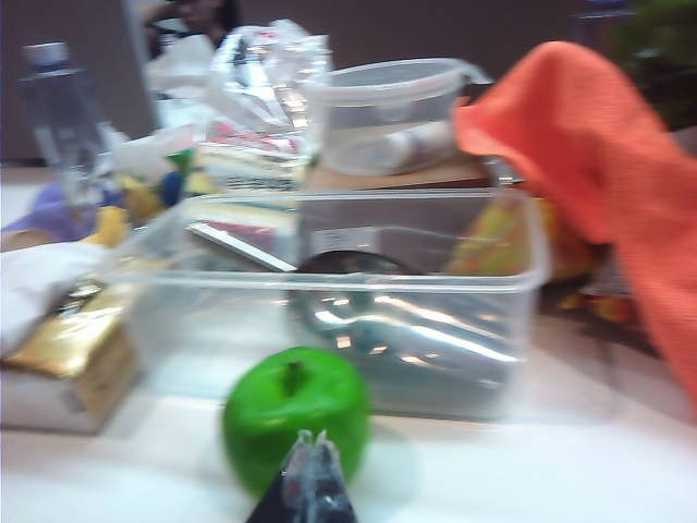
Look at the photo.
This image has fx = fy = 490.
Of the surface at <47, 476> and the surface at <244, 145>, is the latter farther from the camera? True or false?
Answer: True
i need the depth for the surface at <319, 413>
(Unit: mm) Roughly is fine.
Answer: 236 mm or so.
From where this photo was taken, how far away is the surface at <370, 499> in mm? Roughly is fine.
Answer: 267 mm from the camera.
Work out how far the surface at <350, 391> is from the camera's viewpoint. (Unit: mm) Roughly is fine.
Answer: I'd estimate 250 mm.
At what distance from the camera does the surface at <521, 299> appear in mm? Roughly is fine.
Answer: Depth: 267 mm.
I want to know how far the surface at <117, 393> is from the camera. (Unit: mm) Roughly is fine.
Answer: About 344 mm.
